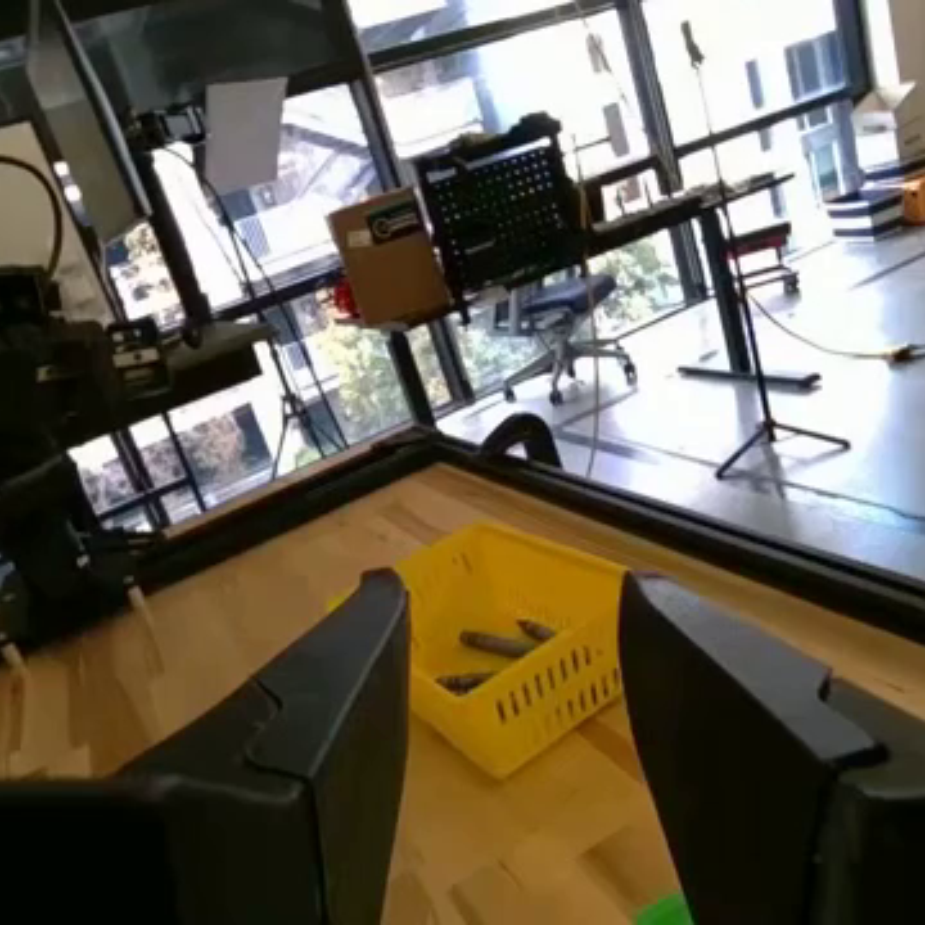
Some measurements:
The gripper's remaining advance to be level with the yellow bin @ <492, 576> is 35.4 centimeters.
